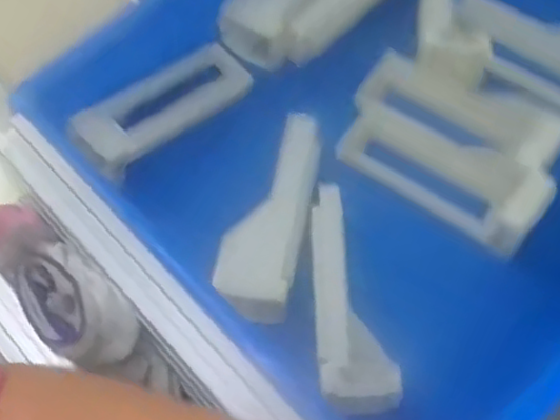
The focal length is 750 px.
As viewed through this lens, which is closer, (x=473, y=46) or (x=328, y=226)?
(x=328, y=226)

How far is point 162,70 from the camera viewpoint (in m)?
0.603

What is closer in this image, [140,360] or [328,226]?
[140,360]

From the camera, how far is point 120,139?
0.576m

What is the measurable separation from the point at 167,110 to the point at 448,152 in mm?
230

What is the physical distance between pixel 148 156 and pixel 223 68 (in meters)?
0.110

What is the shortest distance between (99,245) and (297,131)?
0.188 m

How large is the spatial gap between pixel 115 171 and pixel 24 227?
0.268 feet

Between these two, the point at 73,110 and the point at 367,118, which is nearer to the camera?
the point at 73,110

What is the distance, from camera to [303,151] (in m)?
0.576

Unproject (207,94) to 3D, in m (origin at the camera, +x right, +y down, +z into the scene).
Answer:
(-0.060, -0.096, 0.629)

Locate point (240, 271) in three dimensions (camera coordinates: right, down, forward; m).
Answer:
(-0.028, 0.043, 0.524)

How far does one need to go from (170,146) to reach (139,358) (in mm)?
192

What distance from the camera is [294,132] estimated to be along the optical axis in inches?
22.66

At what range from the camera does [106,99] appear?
57.1cm

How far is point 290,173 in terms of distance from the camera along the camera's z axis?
570mm

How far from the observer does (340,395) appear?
485mm

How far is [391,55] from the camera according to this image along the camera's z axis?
641mm

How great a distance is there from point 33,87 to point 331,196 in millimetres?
231

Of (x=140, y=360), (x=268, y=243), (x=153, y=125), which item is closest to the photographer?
(x=140, y=360)

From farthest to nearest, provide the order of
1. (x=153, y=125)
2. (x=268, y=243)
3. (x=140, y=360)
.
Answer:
(x=153, y=125), (x=268, y=243), (x=140, y=360)

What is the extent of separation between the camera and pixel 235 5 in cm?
62.9

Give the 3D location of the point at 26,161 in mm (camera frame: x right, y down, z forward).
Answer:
(-166, -32, 485)
